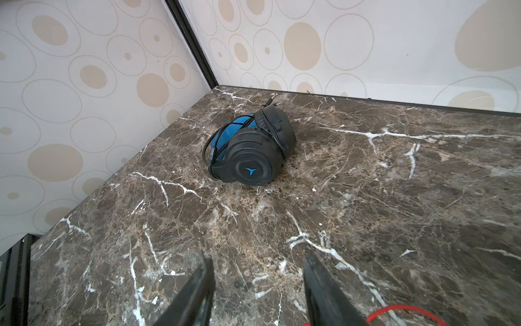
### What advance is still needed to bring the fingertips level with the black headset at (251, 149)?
20.3 centimeters.

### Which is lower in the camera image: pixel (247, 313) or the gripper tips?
Pixel (247, 313).

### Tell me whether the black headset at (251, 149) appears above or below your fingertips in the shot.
Above.

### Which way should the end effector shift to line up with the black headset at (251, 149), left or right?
Left.

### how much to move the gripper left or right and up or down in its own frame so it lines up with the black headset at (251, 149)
1.1 centimeters left and 2.7 centimeters down.

